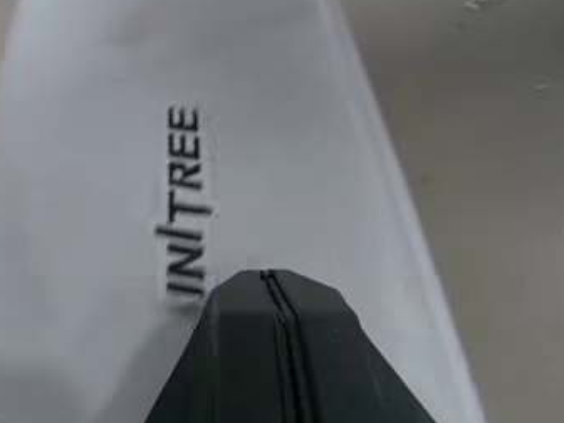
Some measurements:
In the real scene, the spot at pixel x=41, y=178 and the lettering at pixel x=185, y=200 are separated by 2.7 centimetres, point to point.
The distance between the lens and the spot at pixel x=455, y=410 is 9.9 centimetres.
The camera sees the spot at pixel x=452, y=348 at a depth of 10.5 centimetres.
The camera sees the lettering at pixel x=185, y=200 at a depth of 11.6 centimetres.
